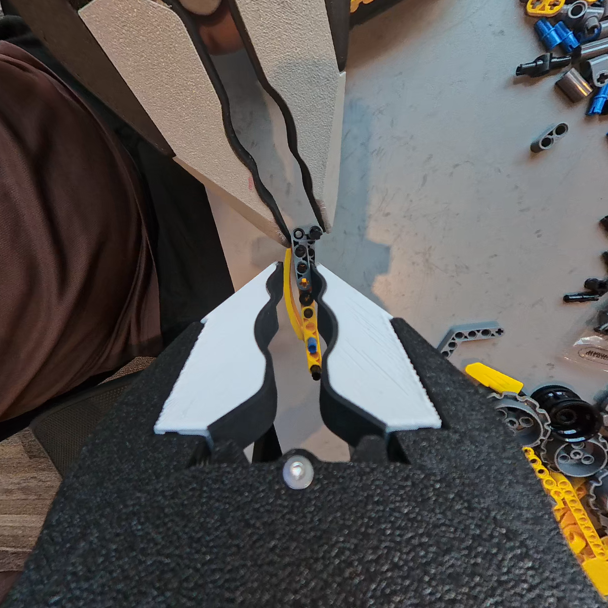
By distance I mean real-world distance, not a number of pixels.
Prompt: Straight-line distance, the spot at pixel x=61, y=457 to the spot at pixel x=265, y=247? Tell me briefly.
Response: Estimated: 317 mm.

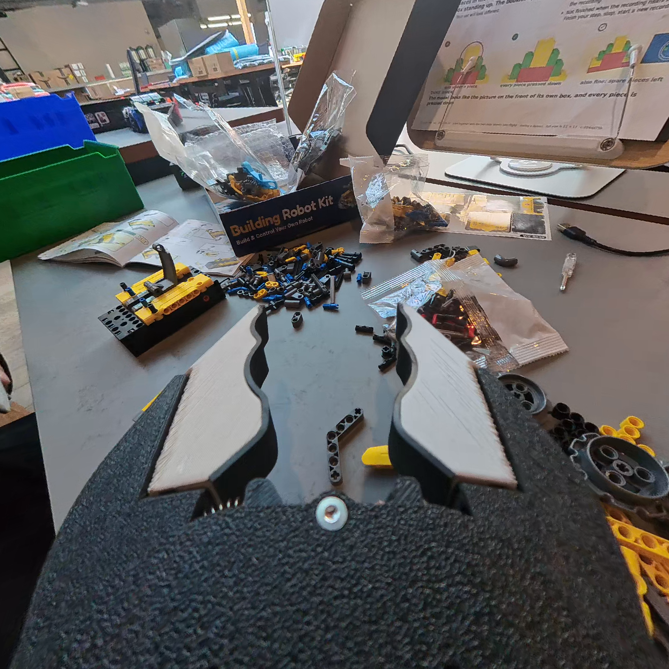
Prompt: Straight-line distance, the spot at pixel x=384, y=120 to the spot at pixel x=146, y=269? Tell me briefly.
Response: Estimated: 369 mm.

